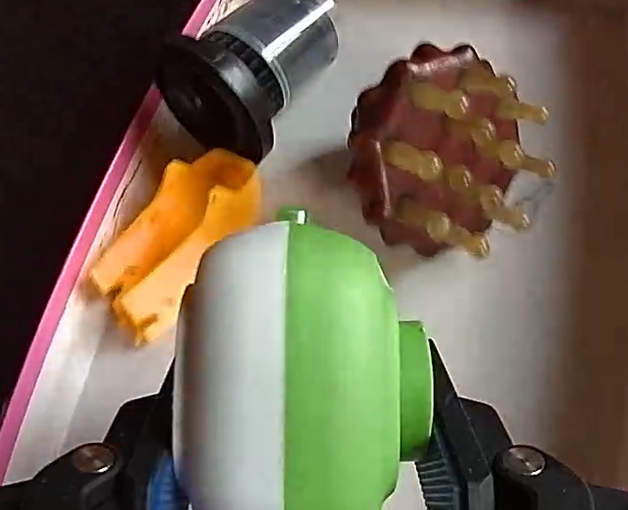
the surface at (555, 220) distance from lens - 17.6 cm
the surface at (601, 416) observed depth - 14.7 cm
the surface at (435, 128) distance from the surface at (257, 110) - 6.6 cm
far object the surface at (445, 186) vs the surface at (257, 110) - the surface at (257, 110)
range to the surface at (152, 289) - 17.9 cm
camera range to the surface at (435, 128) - 14.2 cm
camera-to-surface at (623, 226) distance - 16.8 cm
